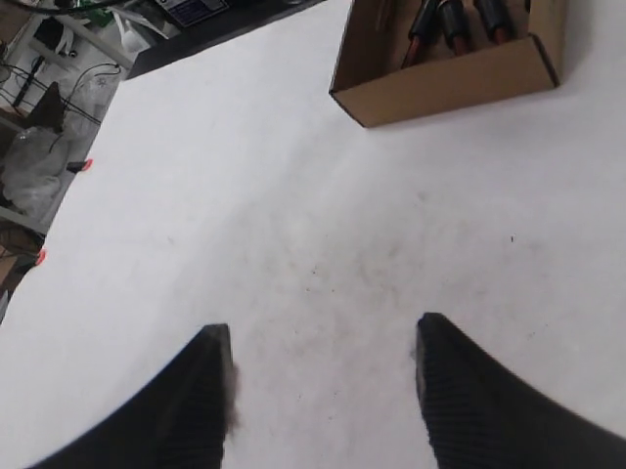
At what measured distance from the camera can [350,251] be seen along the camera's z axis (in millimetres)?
336

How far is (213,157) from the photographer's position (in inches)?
20.26

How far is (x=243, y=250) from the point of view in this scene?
41.1 centimetres

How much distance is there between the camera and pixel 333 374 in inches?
11.80

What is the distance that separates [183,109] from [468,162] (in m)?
0.42

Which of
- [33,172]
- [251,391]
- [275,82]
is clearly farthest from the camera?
[33,172]

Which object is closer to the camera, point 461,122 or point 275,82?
point 461,122

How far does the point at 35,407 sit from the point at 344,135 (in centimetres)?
42.9

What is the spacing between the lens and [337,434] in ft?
0.92

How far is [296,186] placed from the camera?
1.332ft

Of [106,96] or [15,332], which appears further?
[106,96]

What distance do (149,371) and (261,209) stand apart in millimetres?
170

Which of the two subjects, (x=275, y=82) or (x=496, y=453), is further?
(x=275, y=82)

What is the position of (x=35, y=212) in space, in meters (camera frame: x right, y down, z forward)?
(-1.327, -0.007, 2.291)

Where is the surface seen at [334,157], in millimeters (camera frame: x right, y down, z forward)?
(15, -46, 393)

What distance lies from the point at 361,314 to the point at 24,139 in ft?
8.90

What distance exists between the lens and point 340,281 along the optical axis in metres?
0.33

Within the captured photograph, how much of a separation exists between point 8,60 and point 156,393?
252.5cm

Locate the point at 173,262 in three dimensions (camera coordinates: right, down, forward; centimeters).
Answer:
(-13.9, 4.7, 47.0)

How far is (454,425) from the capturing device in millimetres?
84

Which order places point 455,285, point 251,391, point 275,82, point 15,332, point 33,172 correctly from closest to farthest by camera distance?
point 455,285 → point 251,391 → point 275,82 → point 15,332 → point 33,172

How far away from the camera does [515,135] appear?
0.971 ft

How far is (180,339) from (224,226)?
10.6 cm
